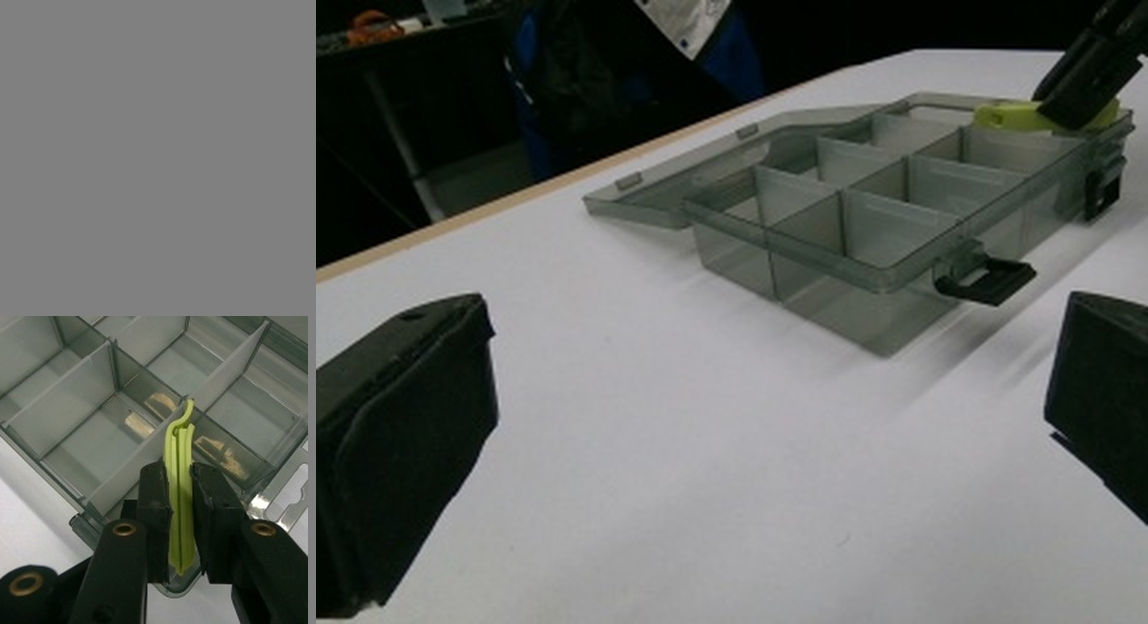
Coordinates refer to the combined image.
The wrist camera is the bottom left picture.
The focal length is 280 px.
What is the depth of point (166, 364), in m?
0.177
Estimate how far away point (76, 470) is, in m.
0.153
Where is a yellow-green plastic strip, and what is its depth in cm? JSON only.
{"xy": [181, 496], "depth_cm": 9.1}
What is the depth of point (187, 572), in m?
0.086
